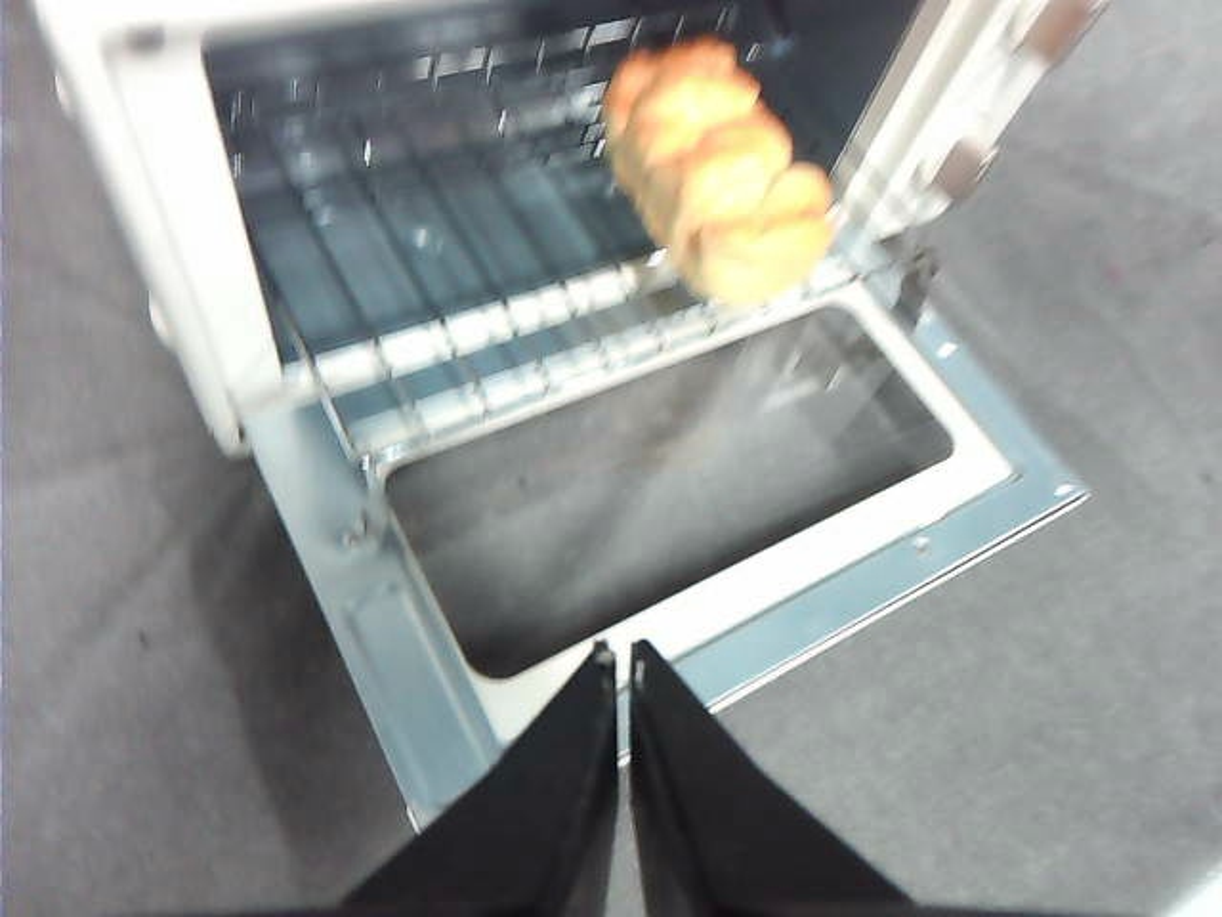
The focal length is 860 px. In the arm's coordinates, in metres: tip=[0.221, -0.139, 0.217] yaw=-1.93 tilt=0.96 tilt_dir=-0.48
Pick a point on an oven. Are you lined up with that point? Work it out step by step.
Oven: pixel (527, 449)
Spot straight below the gripper: (530, 863)
Offset right in the picture ≈ -0.012 m
Offset up in the picture ≈ 0.160 m
Picture right, in the arm's axes = (cos(yaw), sin(yaw)) = (cos(-1.93), sin(-1.93)) = (-0.352, -0.936)
Picture up, in the arm's axes = (-sin(yaw), cos(yaw)) = (0.936, -0.352)
Move = offset right × picture right + offset up × picture up = -0.012 × (-0.352, -0.936) + 0.160 × (0.936, -0.352) = (0.154, -0.045) m
Goal = tip + move = (0.221, -0.139) + (0.154, -0.045) = (0.375, -0.184) m
Distance to move = √(0.154² + (-0.045)²) = 0.160 m
Lined up (within 0.02 m)? 0.160 ≥ 0.02, so no
